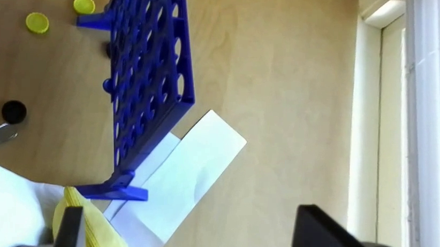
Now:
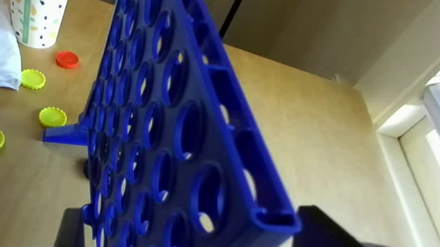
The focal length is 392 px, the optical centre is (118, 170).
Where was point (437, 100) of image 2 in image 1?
[414, 0]
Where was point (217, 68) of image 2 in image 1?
[178, 18]
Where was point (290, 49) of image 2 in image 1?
out of view
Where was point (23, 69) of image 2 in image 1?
out of view
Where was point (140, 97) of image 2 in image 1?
[144, 16]
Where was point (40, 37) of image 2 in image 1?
out of view
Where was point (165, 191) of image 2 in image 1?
[151, 79]
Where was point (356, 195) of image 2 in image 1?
[318, 80]
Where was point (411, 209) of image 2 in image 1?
[363, 94]
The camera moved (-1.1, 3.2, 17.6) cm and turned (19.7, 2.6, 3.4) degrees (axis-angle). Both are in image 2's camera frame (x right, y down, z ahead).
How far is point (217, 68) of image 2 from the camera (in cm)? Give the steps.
Same point in image 1: (178, 18)
Lens distortion: small
Corrected for the turn = (178, 18) rotated by (-19.7, -2.6, -3.4) degrees = (152, 158)
Disparity in y = 158 - 68 = 90 px
Pixels from centre = 158 - 170 = -12 px
Depth = (focal length · move down - pixels from centre · move ahead) / disparity = (392 · 3.2 - (-12) · 17.6) / 90 = (1254.4 - (-211.2)) / 90 = 1465.6 / 90 = 16.3 cm
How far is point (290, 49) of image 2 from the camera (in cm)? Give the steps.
Same point in image 1: out of view, so can't triangulate
Depth ≈ 117.2 cm
